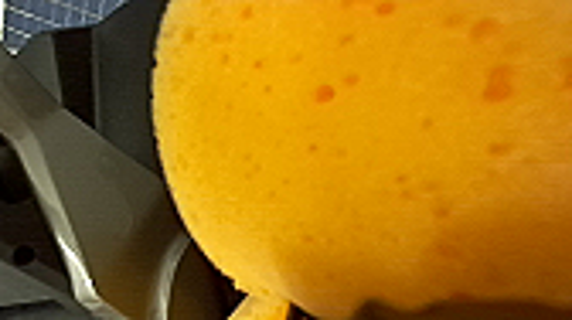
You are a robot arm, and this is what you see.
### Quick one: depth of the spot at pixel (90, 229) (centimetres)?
approximately 14.5 centimetres

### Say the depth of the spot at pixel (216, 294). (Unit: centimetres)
approximately 18.4 centimetres

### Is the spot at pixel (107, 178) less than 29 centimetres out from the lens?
yes

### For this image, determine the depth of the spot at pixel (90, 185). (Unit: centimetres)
approximately 15.5 centimetres

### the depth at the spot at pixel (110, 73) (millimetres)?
approximately 339 millimetres

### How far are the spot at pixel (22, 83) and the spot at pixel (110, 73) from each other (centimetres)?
approximately 21.1 centimetres

